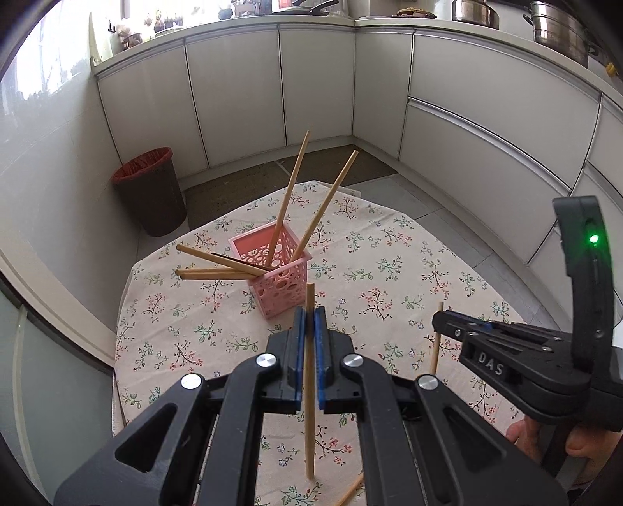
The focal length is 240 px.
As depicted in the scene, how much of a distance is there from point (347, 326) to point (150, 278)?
351 mm

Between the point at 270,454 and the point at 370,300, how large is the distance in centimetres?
25.2

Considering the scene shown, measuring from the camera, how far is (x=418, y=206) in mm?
923

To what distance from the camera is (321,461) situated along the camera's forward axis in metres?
0.194

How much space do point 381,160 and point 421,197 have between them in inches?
13.90

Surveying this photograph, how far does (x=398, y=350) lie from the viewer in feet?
0.935

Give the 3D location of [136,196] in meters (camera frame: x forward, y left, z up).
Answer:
(0.673, 0.631, 0.209)

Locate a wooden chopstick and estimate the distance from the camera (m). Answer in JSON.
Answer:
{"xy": [309, 389], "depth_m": 0.125}

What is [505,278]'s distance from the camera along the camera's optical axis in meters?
0.657

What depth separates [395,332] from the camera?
30.3 centimetres

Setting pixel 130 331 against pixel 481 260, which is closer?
pixel 130 331

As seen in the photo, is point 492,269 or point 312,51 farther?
point 312,51

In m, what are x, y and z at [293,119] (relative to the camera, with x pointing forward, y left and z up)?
(1.046, 0.093, 0.669)

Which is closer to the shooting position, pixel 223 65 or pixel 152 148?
pixel 223 65

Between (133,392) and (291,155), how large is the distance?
1.227 meters

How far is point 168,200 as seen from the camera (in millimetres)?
780

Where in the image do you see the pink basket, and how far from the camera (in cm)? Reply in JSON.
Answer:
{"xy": [280, 269], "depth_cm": 25.6}

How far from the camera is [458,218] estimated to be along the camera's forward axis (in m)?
0.868

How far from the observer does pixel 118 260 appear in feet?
1.994

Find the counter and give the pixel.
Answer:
(318,22)
